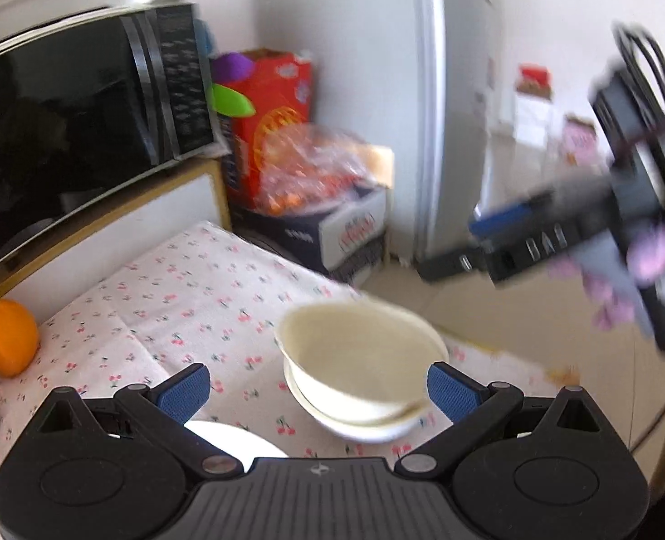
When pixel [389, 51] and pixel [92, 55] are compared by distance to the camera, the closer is pixel [92, 55].
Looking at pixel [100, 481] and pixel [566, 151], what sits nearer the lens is pixel [100, 481].
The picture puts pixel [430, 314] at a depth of 30.9 inches.
